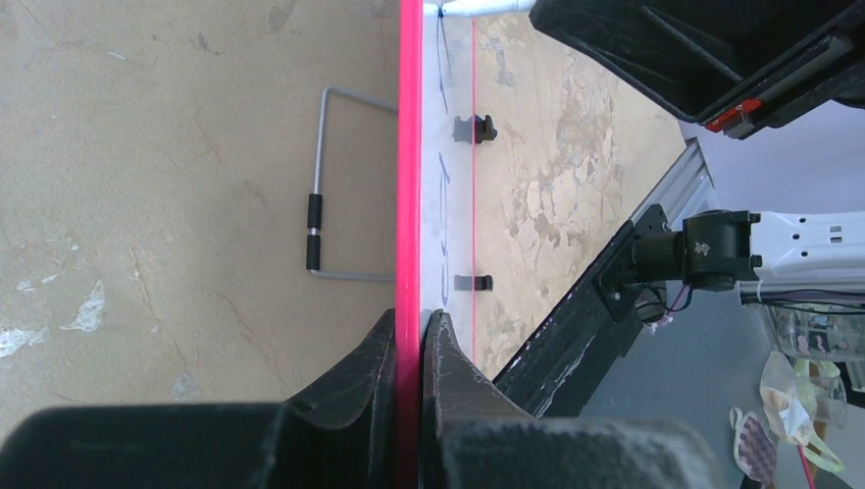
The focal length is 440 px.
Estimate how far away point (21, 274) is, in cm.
24.5
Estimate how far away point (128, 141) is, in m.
0.28
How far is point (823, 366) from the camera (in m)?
1.03
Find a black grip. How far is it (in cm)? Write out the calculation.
Position in the image: (313, 239)
Opposite edges: (313, 235), (313, 269)
Size in the image = 269 - 235 = 34 px
True size ≈ 2.6 cm
Distance = focal length · true size / size in the image = 440 · 2.6 / 34 = 33.6 cm
